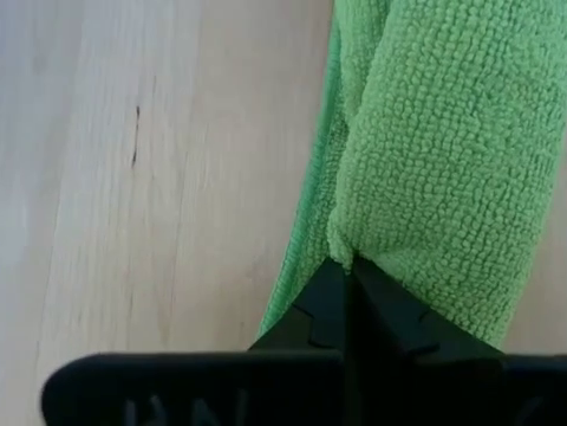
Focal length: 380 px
[request] Distance of pixel x=548, y=84 from camera < 40 millimeters?
[reply] No
[request] What depth does the camera see pixel x=424, y=133 at? Answer in a sentence.
[reply] Pixel x=424, y=133 sits about 94 millimeters away.
[request] Estimate how far from the lens pixel x=12, y=304 is. Answer in a sentence.
[reply] It's 126 millimeters away.
[request] Okay, pixel x=549, y=82 versus pixel x=164, y=115: which one's closer to the camera? Answer in a sentence.
[reply] Pretty sure it's pixel x=549, y=82.
[request] depth of pixel x=214, y=264
Answer in a sentence.
[reply] The camera is 111 millimeters from pixel x=214, y=264.
